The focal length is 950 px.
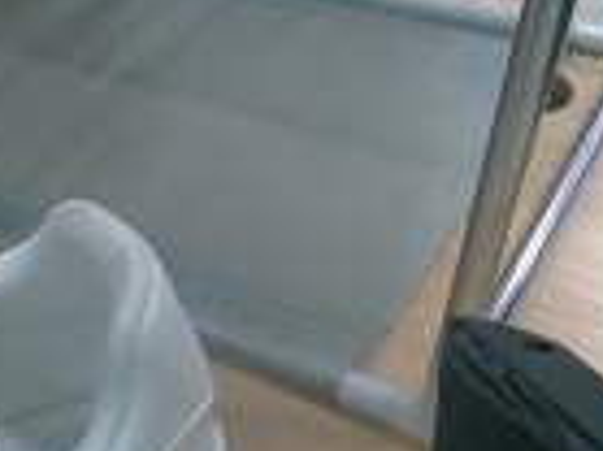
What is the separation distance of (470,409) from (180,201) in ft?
0.925

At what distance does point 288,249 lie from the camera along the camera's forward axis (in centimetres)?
34.9

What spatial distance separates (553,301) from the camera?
0.341 meters

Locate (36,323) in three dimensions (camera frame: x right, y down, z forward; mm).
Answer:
(-64, 24, 222)

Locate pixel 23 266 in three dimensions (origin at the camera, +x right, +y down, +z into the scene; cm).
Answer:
(-6.6, 0.9, 21.6)

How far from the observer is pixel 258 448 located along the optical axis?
0.278 metres

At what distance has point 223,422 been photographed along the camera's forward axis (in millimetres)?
285

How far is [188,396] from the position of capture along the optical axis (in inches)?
7.77

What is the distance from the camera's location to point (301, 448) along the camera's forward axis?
0.280 m

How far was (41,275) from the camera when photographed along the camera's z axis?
214 millimetres

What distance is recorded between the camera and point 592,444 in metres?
0.081

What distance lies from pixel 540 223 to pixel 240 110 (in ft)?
0.445

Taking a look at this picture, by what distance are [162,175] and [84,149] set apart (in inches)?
1.53

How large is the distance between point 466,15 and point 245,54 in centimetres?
11.1

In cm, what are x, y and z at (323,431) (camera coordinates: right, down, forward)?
(0.6, 6.2, 28.5)

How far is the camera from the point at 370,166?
1.290 feet
